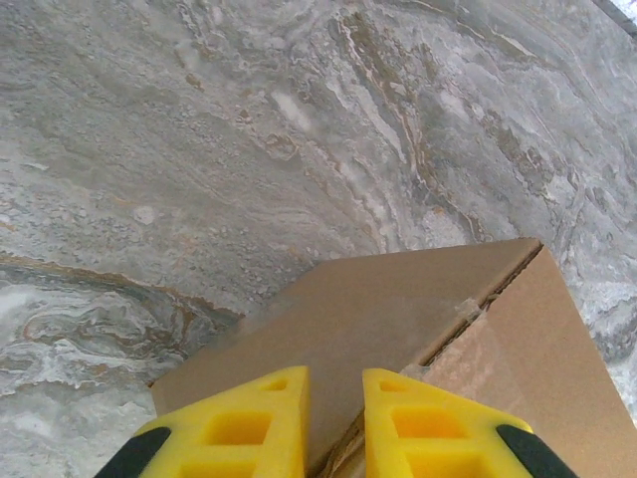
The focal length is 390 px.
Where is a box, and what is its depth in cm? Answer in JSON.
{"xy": [485, 314], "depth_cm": 11.0}
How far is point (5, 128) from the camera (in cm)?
18.4
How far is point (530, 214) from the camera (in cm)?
39.1
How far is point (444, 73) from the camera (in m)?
0.33
